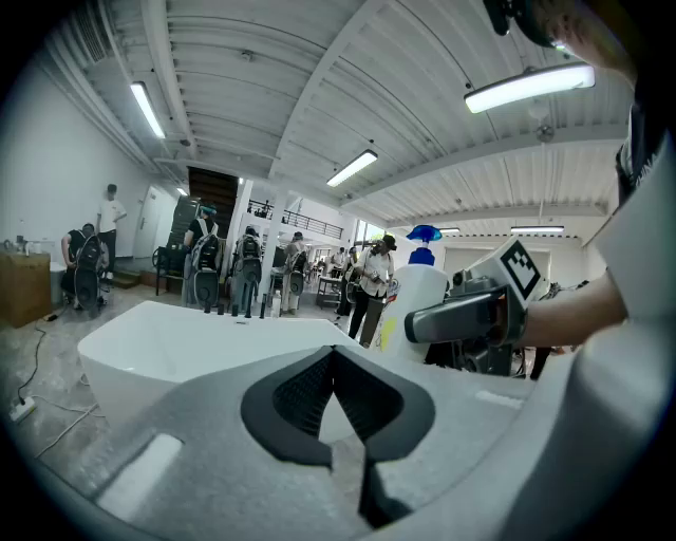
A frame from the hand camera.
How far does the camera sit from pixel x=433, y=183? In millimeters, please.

2454

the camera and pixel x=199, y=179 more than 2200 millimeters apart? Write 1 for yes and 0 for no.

1

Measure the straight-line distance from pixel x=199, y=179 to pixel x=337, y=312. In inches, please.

186.3

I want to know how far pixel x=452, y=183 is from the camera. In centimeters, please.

226.6

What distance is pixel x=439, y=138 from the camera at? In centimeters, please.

148.3

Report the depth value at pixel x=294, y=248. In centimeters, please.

289.2

